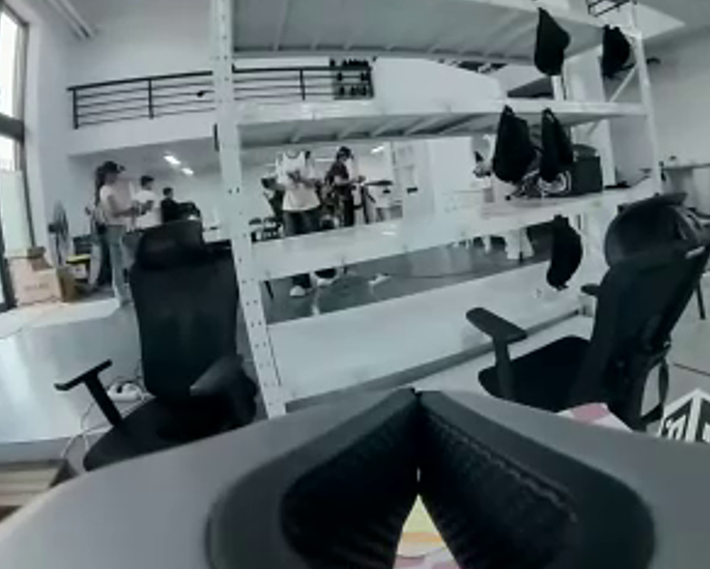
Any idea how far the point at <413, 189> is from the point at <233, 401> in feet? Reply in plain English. Straight-line distance, the point at <413, 189> to the point at <233, 401>: 15.7 ft.
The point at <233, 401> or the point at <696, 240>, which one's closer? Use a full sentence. Out of the point at <696, 240> and the point at <233, 401>, closest to the camera is the point at <696, 240>.
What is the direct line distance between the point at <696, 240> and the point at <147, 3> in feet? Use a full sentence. A string stretched from the point at <696, 240> to the point at <147, 3> would measure 24.0 ft.
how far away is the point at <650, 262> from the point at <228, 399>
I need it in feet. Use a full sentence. The vector from the point at <228, 399> to the point at <650, 262> has a length of 4.2 ft.
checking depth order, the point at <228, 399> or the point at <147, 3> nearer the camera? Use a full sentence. Between the point at <228, 399> and the point at <147, 3>, the lens is nearest to the point at <228, 399>.
